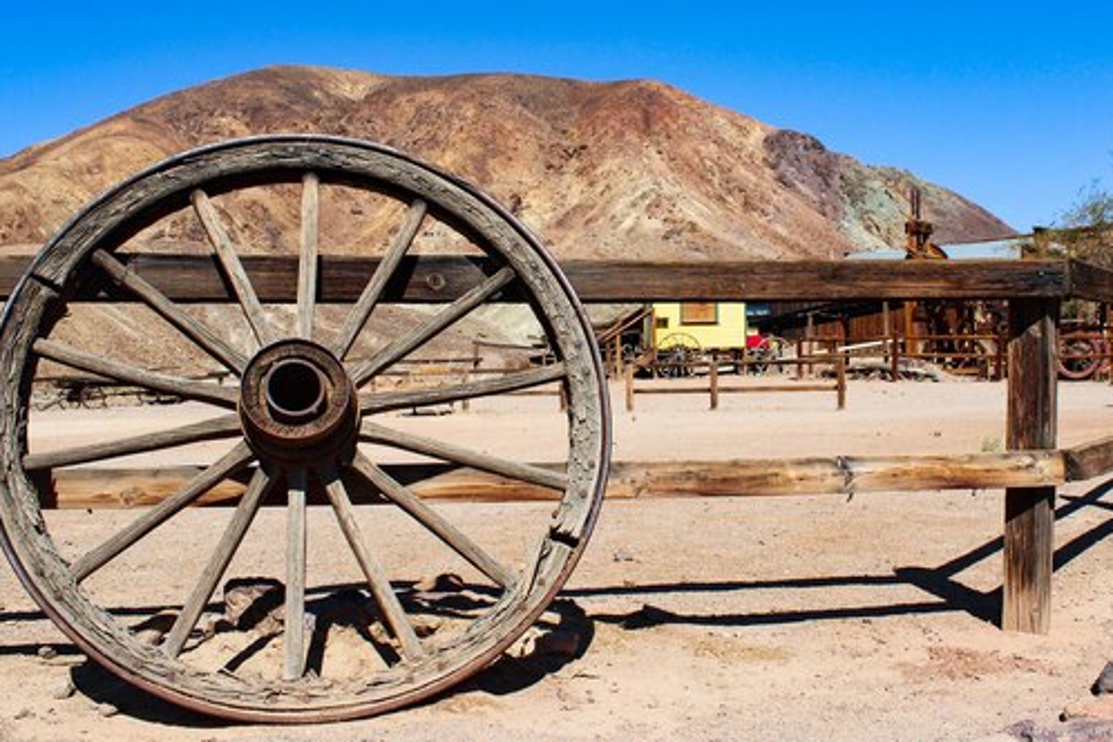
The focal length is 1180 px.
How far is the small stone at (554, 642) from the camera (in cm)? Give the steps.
Edges: (535, 639), (579, 646)
Real size ≈ 16.1 cm
Size in the image = sqrt((579 - 535)^2 + (646 - 639)^2) = 45 px
Depth = focal length * real size / size in the image = 1180 * 16.1 / 45 = 422.2 cm
